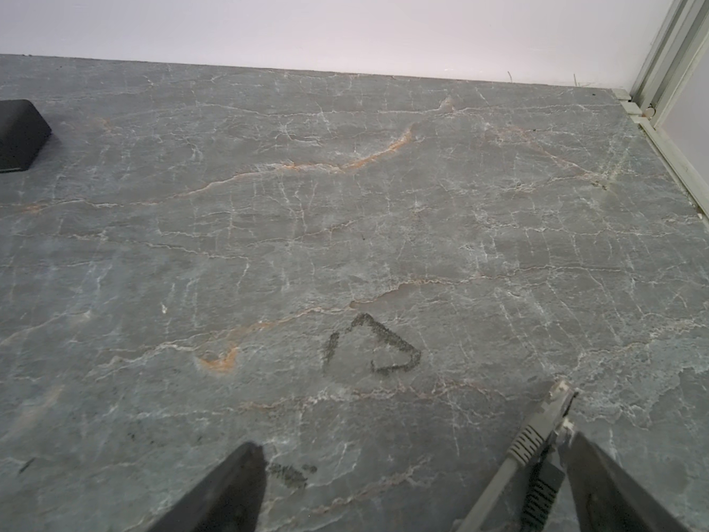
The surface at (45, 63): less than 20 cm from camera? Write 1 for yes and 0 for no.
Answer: 0
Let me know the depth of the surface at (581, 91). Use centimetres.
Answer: ~33.2 cm
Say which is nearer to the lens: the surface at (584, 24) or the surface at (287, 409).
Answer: the surface at (287, 409)
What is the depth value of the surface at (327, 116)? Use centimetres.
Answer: ~32.7 cm
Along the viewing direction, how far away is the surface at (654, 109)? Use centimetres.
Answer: ~34.6 cm
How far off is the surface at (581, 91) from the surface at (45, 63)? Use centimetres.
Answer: ~53.9 cm
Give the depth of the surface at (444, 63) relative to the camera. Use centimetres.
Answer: ~37.2 cm
